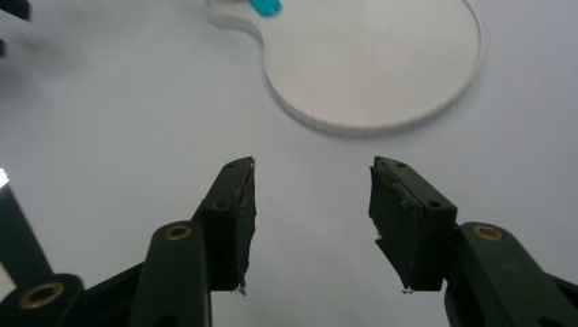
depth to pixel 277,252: 20.2 cm.
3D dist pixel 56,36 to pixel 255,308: 39.1 cm.
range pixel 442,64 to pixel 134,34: 31.1 cm.
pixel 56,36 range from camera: 35.2 cm.
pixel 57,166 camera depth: 27.3 cm.
